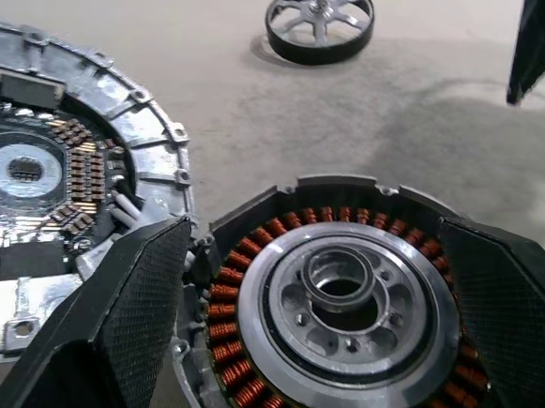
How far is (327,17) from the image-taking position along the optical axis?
243 mm

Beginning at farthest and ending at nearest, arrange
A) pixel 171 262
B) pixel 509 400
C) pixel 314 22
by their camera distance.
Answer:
pixel 314 22 > pixel 171 262 > pixel 509 400

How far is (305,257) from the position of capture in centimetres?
11.2

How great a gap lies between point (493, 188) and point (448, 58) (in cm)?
13.3

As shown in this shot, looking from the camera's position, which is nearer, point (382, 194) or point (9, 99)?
point (9, 99)

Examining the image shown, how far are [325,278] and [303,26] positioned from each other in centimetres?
22.6

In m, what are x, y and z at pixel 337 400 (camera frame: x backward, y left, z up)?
(-0.084, -0.015, -0.045)

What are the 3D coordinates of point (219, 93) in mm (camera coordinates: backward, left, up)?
(-230, 34, 70)

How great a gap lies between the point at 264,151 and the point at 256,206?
2.74 inches

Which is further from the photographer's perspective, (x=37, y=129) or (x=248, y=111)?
(x=248, y=111)

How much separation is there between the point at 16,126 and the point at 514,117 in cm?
23.5

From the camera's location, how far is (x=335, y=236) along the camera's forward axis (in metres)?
0.118

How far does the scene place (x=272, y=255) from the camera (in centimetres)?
11.3

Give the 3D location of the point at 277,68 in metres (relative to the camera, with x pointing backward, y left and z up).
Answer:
(-0.248, -0.003, 0.092)

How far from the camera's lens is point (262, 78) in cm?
24.1

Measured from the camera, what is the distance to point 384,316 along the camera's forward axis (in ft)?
0.320

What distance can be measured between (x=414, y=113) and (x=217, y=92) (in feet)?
0.393

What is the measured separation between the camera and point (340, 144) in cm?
19.0

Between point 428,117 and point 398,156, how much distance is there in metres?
0.042

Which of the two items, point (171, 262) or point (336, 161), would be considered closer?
point (171, 262)

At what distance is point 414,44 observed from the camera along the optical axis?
267 millimetres

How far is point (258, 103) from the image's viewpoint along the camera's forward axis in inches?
8.64

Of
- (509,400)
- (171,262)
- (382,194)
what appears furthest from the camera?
(382,194)
